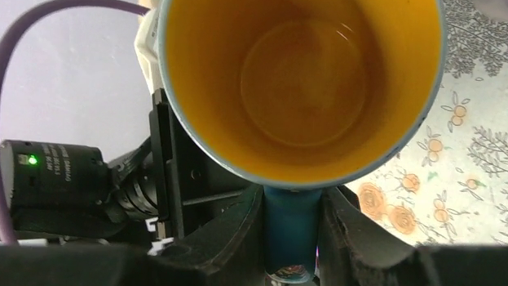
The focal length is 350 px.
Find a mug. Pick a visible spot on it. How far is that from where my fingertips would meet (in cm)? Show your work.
Where the fingertips would meet: at (292, 182), depth ≈ 14.9 cm
Mug: at (302, 33), depth ≈ 15.9 cm
Forward = object depth − fingertip depth = 15.9 − 14.9 = 1.0 cm
Right of the fingertips ≈ 0.4 cm
Down from the fingertips ≈ -6.6 cm
Total distance = √(forward² + right² + down²) = √(1.0² + 0.4² + (-6.6)²) = 6.7 cm
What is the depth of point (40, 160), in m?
0.210
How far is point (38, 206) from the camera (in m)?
0.208
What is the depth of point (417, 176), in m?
0.319
